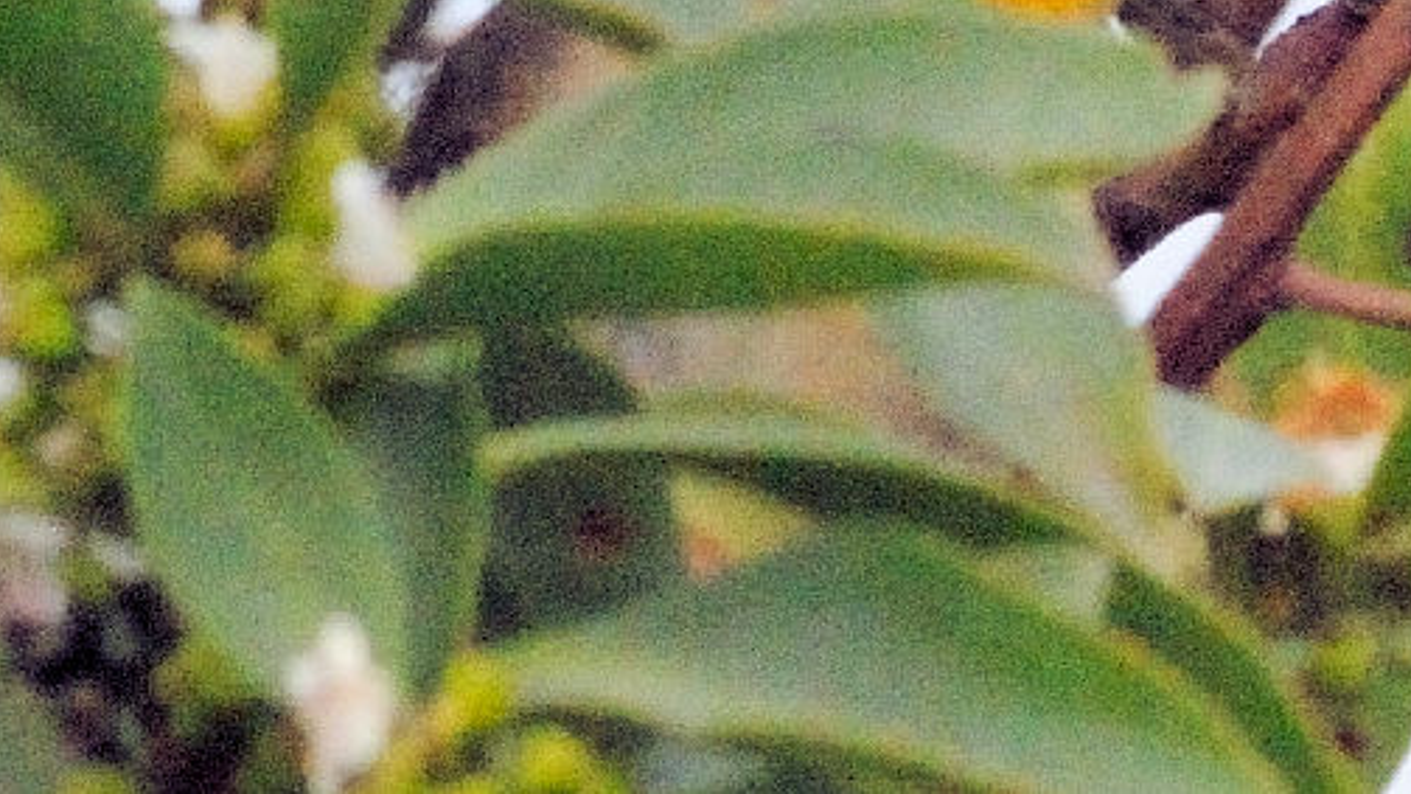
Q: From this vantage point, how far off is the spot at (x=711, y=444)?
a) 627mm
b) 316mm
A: b
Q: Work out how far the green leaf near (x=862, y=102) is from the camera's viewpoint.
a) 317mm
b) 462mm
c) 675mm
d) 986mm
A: a
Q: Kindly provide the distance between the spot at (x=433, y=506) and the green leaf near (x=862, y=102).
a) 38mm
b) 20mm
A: a
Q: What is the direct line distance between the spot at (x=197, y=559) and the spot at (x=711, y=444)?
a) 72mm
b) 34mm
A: b
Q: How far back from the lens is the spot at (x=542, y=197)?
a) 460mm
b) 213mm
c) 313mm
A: c
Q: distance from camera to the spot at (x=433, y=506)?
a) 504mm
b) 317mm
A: b
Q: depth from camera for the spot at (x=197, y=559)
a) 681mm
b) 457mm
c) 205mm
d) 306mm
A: d
